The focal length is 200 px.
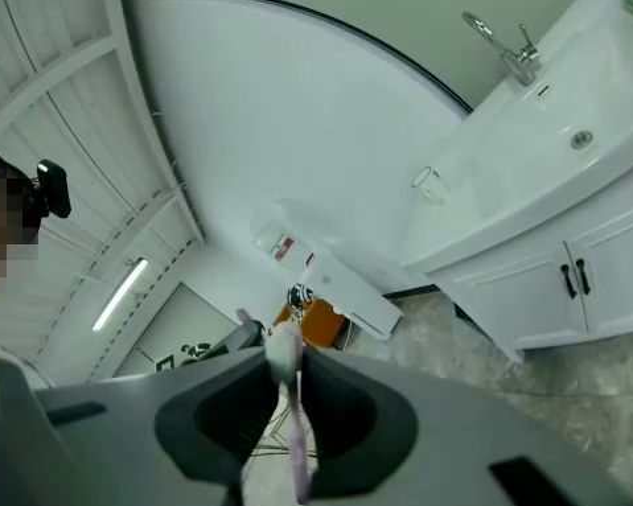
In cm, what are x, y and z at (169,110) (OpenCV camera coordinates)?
(-112.9, -115.4, 111.2)

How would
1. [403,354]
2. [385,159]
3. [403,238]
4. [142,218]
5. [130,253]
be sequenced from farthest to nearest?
[130,253] → [142,218] → [403,354] → [403,238] → [385,159]

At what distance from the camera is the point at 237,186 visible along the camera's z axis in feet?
5.205

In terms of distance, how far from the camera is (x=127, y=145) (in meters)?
1.212

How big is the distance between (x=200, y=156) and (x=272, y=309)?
9.279 feet

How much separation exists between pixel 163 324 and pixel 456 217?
14.722 feet

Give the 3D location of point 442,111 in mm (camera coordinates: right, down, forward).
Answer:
(444, -471, 551)

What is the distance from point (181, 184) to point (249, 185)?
1287 millimetres

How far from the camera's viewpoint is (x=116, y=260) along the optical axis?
165.3 cm

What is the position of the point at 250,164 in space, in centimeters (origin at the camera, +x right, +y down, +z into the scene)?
(-45.0, -62.4, 127.0)

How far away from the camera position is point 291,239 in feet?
4.795

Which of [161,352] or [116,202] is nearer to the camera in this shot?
[116,202]

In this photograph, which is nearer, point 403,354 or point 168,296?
point 403,354

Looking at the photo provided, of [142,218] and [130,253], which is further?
[130,253]

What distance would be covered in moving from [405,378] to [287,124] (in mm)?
1085

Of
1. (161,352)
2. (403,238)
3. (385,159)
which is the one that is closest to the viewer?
(385,159)

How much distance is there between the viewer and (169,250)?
299.7 centimetres

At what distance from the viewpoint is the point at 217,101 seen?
90.9 centimetres

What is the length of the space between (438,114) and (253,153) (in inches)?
41.28

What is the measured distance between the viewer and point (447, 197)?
20.45 inches

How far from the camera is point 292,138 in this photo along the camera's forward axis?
37.13 inches

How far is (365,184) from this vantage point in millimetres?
976

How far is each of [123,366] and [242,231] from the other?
13.061 ft
